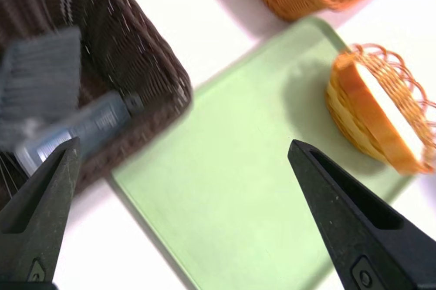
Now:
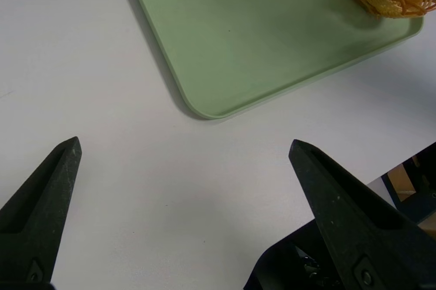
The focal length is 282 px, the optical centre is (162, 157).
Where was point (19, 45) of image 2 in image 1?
out of view
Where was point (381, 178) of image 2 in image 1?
hidden
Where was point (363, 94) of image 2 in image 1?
hidden
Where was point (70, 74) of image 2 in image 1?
out of view
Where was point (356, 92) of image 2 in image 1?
hidden
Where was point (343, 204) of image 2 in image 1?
on the gripper
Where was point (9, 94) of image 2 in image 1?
out of view
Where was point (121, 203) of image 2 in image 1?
out of view
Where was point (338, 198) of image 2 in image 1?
on the gripper
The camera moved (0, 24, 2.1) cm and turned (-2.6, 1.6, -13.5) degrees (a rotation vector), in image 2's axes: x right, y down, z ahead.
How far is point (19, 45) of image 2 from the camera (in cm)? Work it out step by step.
Match in image 1: out of view, so can't triangulate
Estimated depth ≈ 25.1 cm
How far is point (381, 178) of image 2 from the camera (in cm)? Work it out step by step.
Match in image 1: hidden, so can't triangulate
Estimated depth ≈ 45.9 cm
